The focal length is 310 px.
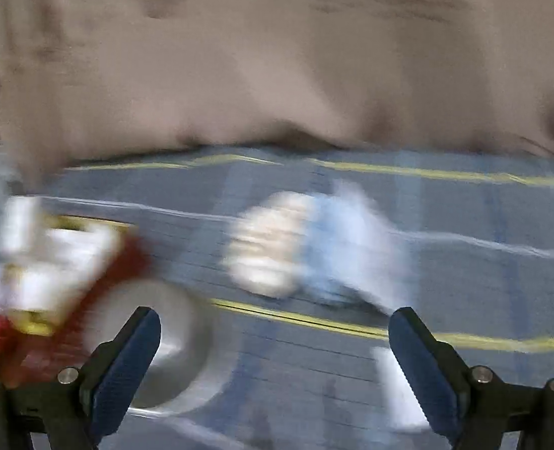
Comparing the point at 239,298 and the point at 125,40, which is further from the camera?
the point at 125,40

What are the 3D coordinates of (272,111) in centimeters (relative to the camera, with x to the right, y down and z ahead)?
(-0.6, -15.5, 40.6)

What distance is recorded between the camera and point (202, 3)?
13.34 inches

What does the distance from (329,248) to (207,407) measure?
0.502 ft

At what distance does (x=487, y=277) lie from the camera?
224 mm

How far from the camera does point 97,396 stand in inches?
2.44

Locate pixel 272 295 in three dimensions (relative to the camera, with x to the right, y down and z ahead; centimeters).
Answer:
(-0.4, 5.8, 25.2)

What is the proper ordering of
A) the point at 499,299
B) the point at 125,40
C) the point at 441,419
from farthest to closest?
the point at 125,40 > the point at 499,299 > the point at 441,419

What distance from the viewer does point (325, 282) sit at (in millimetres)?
235

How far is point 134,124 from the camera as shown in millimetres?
479

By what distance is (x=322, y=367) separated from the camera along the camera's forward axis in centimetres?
19.9

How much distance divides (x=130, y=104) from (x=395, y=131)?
417 millimetres

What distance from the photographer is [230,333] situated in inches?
9.21

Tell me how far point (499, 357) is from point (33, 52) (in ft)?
2.899

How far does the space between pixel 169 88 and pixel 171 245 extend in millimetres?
256

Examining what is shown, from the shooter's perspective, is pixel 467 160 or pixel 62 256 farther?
pixel 467 160

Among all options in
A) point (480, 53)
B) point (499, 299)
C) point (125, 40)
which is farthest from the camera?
point (125, 40)

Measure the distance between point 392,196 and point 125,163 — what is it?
48.6 centimetres

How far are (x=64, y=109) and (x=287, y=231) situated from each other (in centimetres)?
58.6

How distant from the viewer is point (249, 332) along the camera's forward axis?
9.19 inches

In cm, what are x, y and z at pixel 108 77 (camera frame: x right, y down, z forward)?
(-28.0, -24.6, 41.8)

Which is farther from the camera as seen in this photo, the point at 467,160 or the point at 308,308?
the point at 467,160

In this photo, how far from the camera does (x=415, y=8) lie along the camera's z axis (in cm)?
24.3
